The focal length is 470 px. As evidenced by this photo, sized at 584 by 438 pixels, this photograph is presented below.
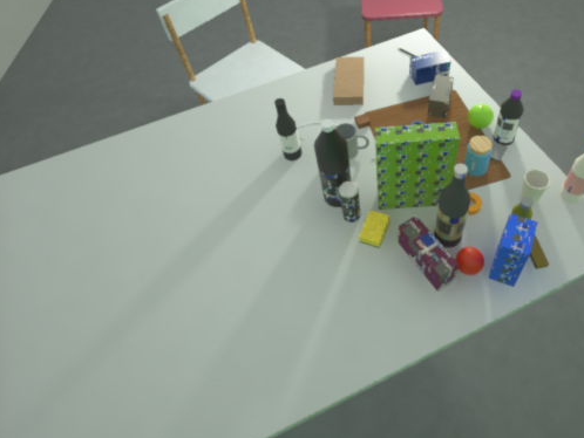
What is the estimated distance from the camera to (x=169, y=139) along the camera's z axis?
163.7 centimetres

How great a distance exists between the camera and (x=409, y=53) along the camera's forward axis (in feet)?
5.511

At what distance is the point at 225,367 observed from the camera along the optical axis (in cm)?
118.9

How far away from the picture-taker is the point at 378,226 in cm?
128.1

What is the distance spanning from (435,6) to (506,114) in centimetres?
135.7

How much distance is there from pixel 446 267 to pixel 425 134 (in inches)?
12.98

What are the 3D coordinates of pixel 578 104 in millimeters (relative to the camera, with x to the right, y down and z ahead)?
(1608, -637, 2412)

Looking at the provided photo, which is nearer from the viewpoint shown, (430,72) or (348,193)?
(348,193)

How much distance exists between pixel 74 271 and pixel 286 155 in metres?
0.679

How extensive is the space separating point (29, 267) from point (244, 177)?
642mm

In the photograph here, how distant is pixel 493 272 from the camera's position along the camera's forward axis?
114.3cm

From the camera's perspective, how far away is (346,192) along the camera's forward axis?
1235 mm

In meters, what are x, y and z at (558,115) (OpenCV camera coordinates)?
(1.475, -0.569, 2.396)

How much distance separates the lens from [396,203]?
131.3 cm

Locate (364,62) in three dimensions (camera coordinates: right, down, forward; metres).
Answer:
(0.265, -0.579, 1.675)

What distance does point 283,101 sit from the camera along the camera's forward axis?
132.2 centimetres

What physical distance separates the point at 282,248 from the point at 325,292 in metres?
0.182

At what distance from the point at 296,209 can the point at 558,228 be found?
74.3cm

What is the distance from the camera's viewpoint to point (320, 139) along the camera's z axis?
46.18 inches
